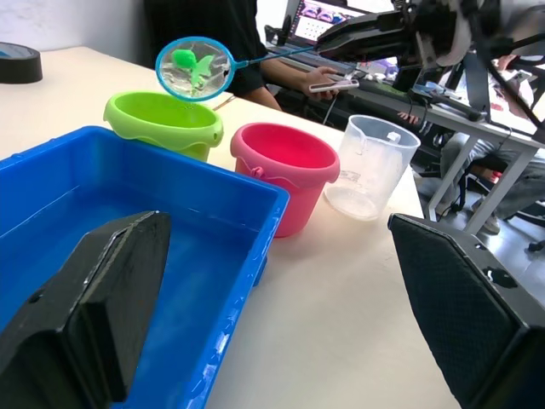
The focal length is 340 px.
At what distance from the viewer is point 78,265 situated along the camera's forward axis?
0.06 meters

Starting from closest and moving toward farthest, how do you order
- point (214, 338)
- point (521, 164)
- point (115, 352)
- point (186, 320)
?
1. point (115, 352)
2. point (214, 338)
3. point (186, 320)
4. point (521, 164)

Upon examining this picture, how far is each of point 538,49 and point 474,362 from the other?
0.35 meters

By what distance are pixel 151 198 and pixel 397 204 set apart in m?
0.35

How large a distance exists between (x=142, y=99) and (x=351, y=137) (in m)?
0.23

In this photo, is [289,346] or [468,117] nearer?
[289,346]

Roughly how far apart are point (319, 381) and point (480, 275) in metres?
0.19

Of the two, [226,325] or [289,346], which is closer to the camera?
[226,325]

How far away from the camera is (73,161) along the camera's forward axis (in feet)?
0.93

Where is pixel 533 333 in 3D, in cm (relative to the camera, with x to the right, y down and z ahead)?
(4.3, 2.1, 5.4)

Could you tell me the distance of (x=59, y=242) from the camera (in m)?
0.26

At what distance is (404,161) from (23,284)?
1.254ft

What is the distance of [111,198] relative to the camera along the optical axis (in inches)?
12.39

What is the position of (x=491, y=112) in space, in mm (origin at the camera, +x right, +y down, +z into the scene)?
(767, -320, 1147)

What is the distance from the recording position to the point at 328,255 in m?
0.35

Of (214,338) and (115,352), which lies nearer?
(115,352)

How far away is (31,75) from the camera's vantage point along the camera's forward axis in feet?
1.80

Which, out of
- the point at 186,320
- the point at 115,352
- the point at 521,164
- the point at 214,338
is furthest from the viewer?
the point at 521,164

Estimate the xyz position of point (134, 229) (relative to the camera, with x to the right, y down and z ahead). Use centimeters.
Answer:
(-3.0, 0.6, 7.4)

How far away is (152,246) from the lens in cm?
8.3

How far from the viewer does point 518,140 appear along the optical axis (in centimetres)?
105.9

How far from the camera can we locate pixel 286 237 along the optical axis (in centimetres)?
35.3

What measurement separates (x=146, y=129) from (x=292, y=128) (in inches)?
6.51
